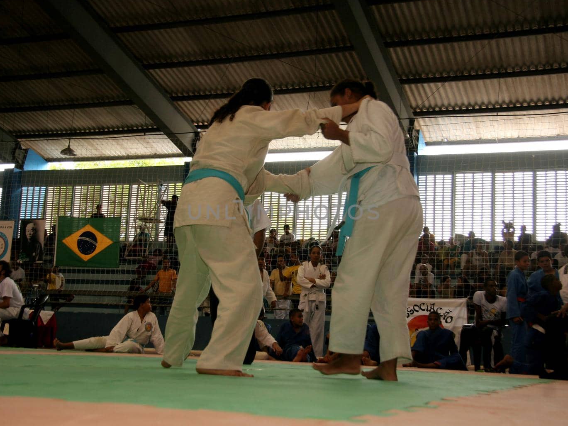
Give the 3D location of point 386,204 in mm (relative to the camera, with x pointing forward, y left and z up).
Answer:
(2802, -490, 40)

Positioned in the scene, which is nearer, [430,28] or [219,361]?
[219,361]

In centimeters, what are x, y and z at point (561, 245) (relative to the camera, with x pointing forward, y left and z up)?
(925, -435, -51)

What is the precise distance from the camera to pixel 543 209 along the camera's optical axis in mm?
10992

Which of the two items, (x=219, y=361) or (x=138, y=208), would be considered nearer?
(x=219, y=361)

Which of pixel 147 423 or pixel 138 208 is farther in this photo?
pixel 138 208

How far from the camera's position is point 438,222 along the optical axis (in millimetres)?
11221

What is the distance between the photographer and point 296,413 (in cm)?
116

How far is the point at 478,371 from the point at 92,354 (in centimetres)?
375

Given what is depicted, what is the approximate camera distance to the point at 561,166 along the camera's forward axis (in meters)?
11.4

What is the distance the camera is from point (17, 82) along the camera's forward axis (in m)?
13.5

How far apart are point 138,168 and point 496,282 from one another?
871cm

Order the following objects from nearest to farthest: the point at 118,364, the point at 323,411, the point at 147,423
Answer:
the point at 147,423
the point at 323,411
the point at 118,364

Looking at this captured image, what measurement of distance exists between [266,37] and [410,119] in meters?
3.25

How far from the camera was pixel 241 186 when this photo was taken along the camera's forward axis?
2.84 meters

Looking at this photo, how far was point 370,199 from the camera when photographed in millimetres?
2853

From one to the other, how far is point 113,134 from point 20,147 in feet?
7.83

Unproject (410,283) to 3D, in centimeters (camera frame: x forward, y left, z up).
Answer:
(946, -204, -114)

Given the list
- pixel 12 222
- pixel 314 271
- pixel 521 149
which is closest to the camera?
pixel 314 271

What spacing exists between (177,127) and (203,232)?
11.0m

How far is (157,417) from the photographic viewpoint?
1032mm

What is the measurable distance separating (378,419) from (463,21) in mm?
10329

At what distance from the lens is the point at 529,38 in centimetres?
1037
